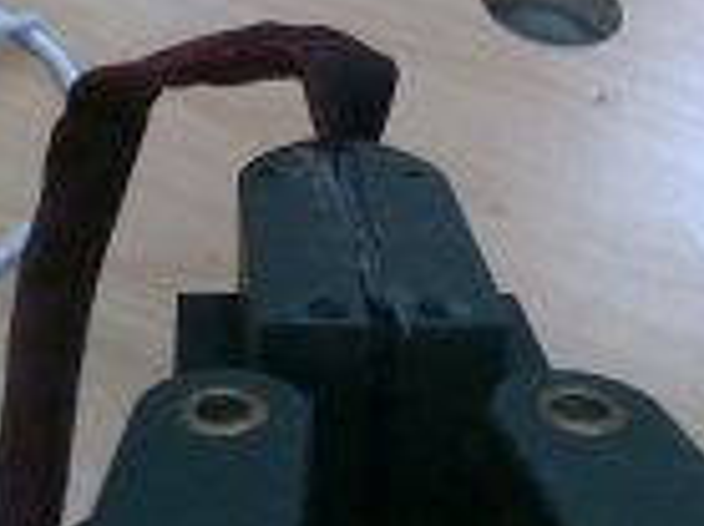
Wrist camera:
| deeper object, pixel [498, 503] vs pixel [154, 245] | pixel [154, 245] |
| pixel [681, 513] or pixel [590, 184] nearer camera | pixel [681, 513] |
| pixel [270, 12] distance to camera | 36 cm |
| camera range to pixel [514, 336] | 9 cm |
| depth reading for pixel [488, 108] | 35 cm |
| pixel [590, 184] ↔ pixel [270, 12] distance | 12 cm |
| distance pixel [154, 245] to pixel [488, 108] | 12 cm |
